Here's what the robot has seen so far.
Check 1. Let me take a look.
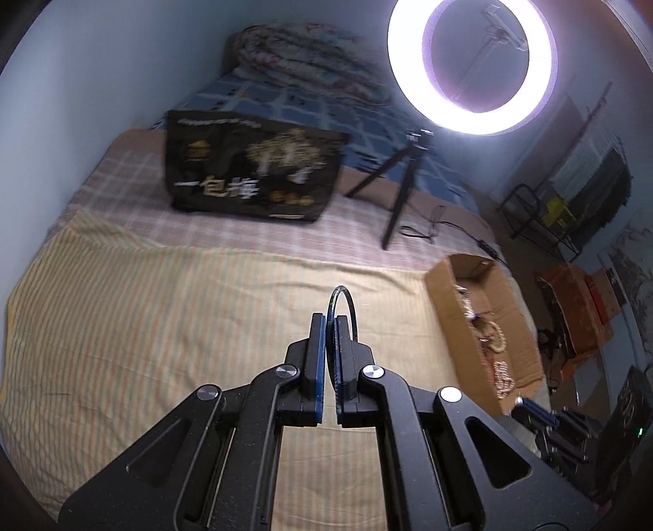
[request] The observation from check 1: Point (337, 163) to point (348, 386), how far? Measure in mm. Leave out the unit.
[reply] 294
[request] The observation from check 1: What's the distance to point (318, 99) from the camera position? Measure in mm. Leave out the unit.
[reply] 851
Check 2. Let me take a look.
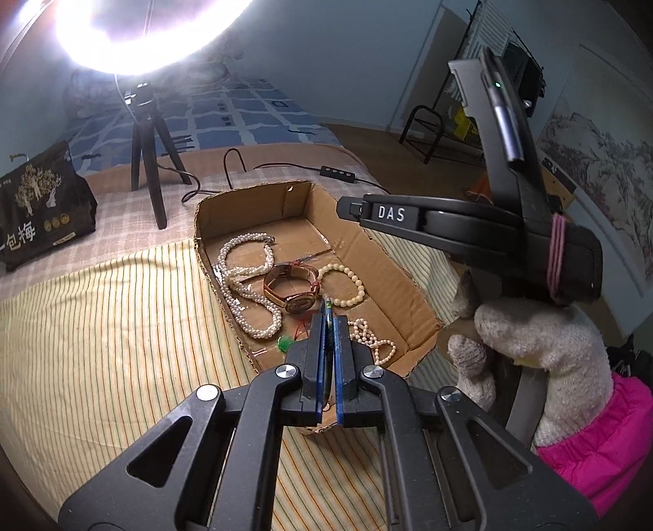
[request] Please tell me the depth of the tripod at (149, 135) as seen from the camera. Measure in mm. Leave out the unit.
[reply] 239
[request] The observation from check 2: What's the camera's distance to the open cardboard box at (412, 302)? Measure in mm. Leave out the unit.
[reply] 256
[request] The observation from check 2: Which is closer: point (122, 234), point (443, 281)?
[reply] point (122, 234)
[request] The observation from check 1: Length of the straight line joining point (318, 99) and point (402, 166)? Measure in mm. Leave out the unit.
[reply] 465
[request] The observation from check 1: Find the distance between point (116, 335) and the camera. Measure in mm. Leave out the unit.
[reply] 183
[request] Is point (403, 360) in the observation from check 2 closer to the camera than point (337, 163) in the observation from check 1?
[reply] Yes.
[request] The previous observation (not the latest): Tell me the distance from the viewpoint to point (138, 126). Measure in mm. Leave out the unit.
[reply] 384
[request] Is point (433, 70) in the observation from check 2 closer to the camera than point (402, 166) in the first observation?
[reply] No.
